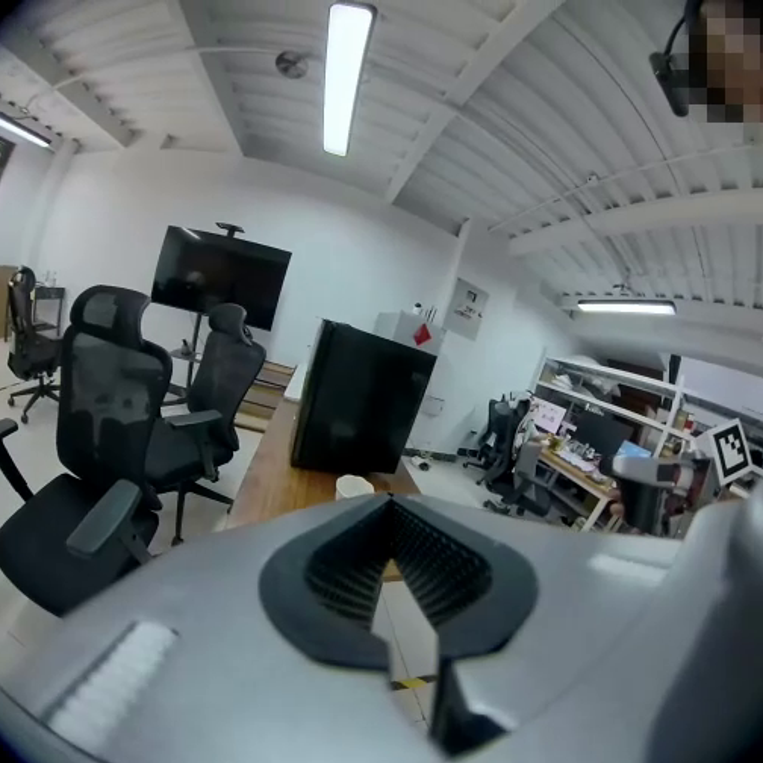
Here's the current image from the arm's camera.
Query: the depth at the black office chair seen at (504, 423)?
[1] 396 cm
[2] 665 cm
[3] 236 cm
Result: [3]
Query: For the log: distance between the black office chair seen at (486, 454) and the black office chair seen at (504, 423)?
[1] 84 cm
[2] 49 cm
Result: [2]
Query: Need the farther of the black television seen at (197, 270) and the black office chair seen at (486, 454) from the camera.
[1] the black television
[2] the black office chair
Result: [2]
